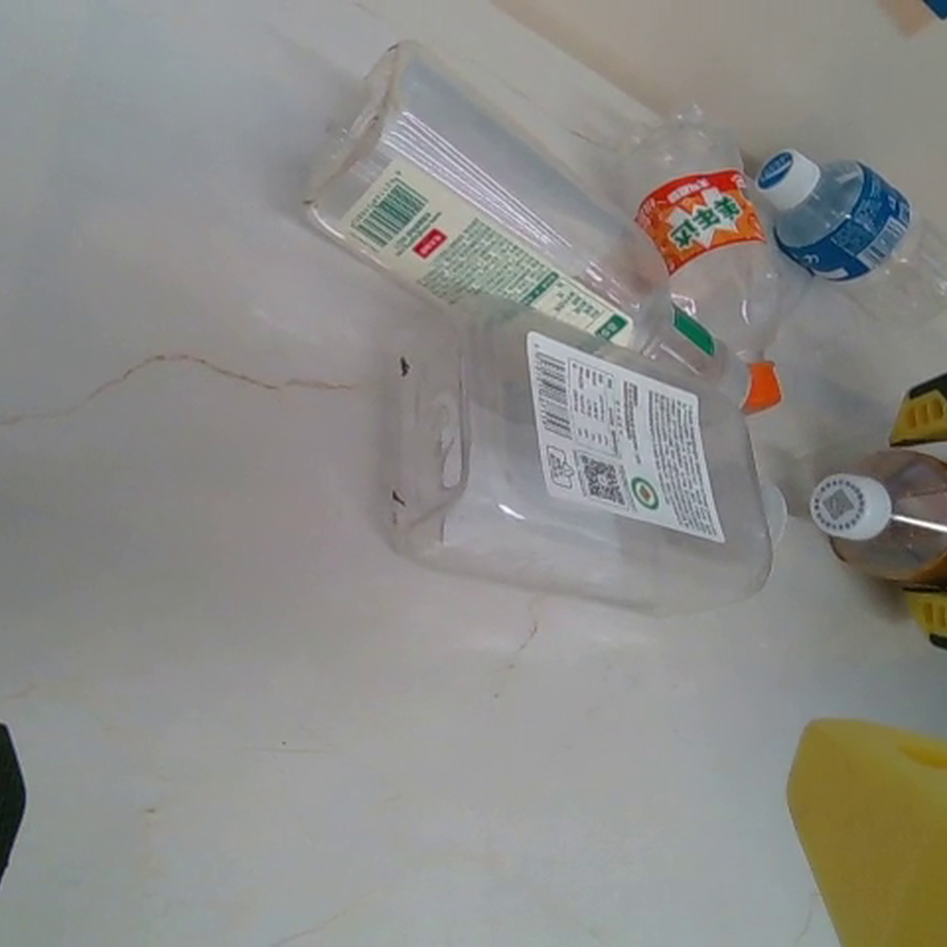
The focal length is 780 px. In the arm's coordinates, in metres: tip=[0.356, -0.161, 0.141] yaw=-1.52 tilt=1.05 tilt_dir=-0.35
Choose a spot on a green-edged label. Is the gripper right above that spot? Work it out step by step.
Green-edged label: at (468, 227)
Spot straight below the gripper: (123, 816)
Offset right in the picture: about 0.072 m
Offset up in the picture: about 0.179 m
Picture right, in the arm's axes = (cos(yaw), sin(yaw)) = (cos(-1.52), sin(-1.52)) = (0.051, -0.999)
Picture up, in the arm's axes = (-sin(yaw), cos(yaw)) = (0.999, 0.051)
Move = offset right * picture right + offset up * picture up = 0.072 * (0.051, -0.999) + 0.179 * (0.999, 0.051) = (0.182, -0.063) m
Target = tip + move = (0.356, -0.161) + (0.182, -0.063) = (0.538, -0.224) m
Distance to move = sqrt(0.182^2 + (-0.063)^2) = 0.193 m
Lined up (within 0.02 m)? 0.193 >= 0.02, so no
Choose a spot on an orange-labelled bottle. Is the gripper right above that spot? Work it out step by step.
Orange-labelled bottle: at (701, 227)
Spot straight below the gripper: (123, 816)
Offset right in the picture: about 0.215 m
Offset up in the picture: about 0.254 m
Picture right, in the arm's axes = (cos(yaw), sin(yaw)) = (cos(-1.52), sin(-1.52)) = (0.051, -0.999)
Picture up, in the arm's axes = (-sin(yaw), cos(yaw)) = (0.999, 0.051)
Move = offset right * picture right + offset up * picture up = 0.215 * (0.051, -0.999) + 0.254 * (0.999, 0.051) = (0.265, -0.202) m
Target = tip + move = (0.356, -0.161) + (0.265, -0.202) = (0.621, -0.363) m
Distance to move = sqrt(0.265^2 + (-0.202)^2) = 0.333 m
Lined up (within 0.02 m)? 0.333 >= 0.02, so no
